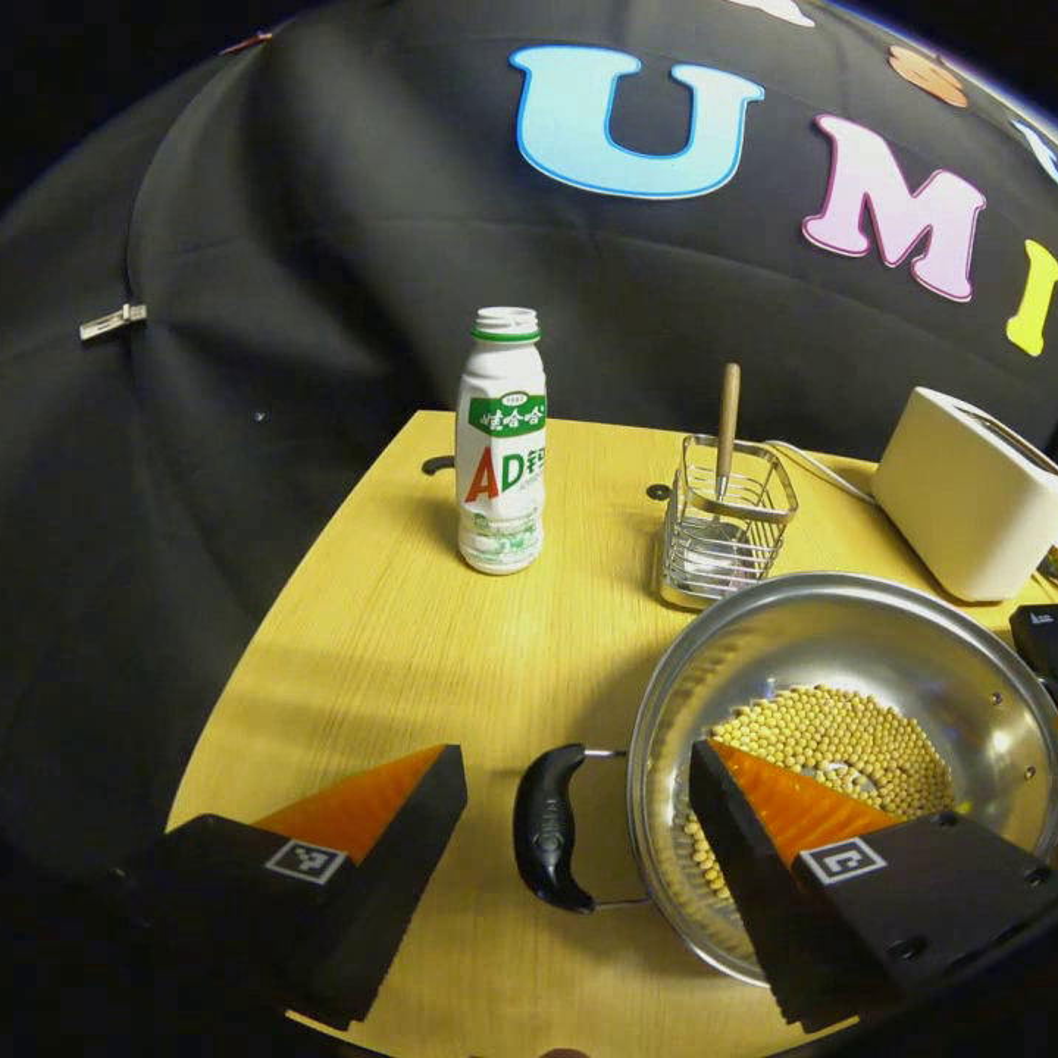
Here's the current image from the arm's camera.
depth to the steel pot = 26.4 centimetres.
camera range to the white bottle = 26.4 centimetres.
